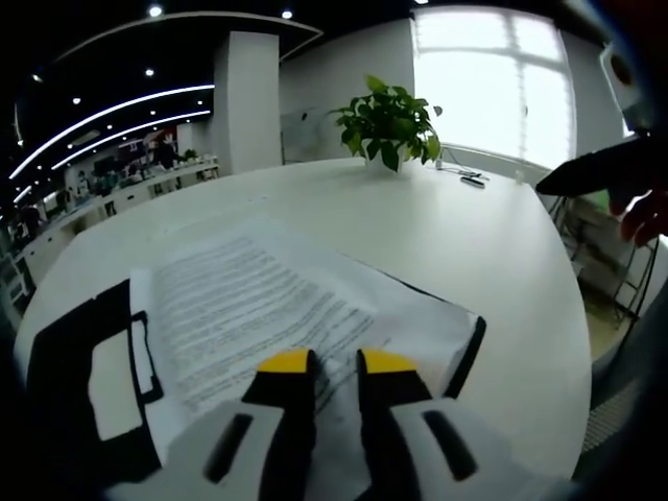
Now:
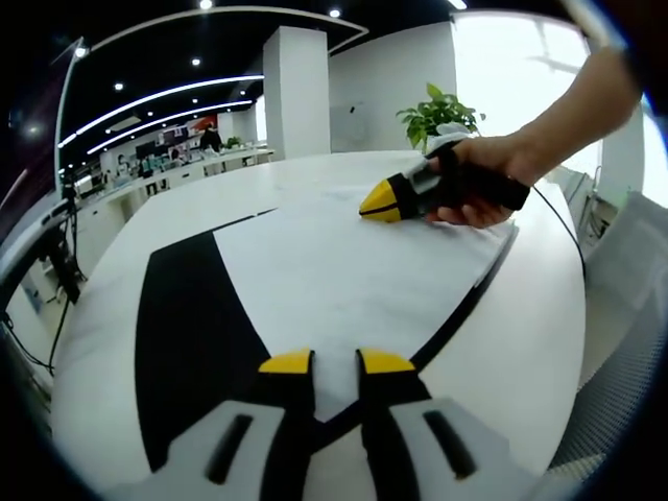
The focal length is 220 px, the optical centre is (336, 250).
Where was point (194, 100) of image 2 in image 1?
[152, 112]
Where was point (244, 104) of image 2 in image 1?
[203, 115]
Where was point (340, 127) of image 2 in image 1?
[292, 136]
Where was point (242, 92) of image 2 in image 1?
[199, 102]
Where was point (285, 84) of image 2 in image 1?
[234, 93]
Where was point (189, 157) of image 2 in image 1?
[147, 172]
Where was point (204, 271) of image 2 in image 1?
out of view
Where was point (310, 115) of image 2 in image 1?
[259, 124]
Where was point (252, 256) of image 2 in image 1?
out of view
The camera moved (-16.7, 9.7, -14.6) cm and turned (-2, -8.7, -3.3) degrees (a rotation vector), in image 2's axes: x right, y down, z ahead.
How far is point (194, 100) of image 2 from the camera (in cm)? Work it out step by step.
Same point in image 1: (152, 112)
Lens distortion: too large to triangulate
Estimated depth ≈ 417.8 cm
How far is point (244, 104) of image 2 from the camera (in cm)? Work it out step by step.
Same point in image 1: (203, 115)
Lens distortion: too large to triangulate
Estimated depth ≈ 541.0 cm
